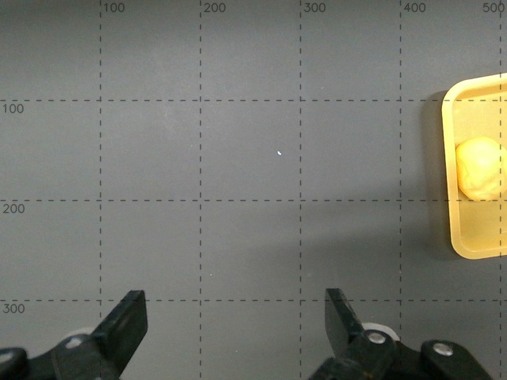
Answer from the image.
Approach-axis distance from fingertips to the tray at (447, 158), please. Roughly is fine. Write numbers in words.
twenty-eight centimetres
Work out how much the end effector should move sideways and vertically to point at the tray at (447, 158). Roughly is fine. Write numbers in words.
twenty-nine centimetres right; nine centimetres up
